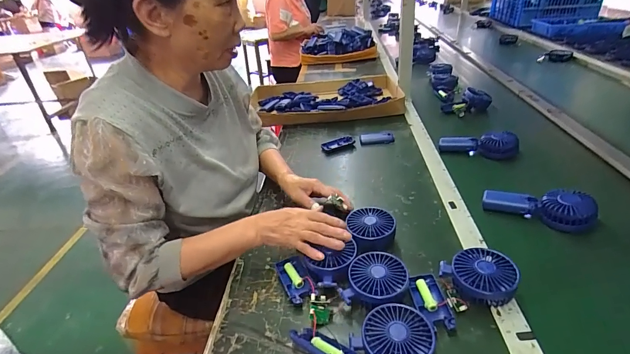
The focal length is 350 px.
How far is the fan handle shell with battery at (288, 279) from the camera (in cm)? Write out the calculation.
Edges: (280, 261), (302, 305)
Real size ≈ 8.2 cm
Size in pixels = √((302 − 280)² + (305 − 261)²) = 49 px
Distance from the camera = focal length × real size ÷ size in pixels = 350 × 8.2 ÷ 49 = 58.6 cm
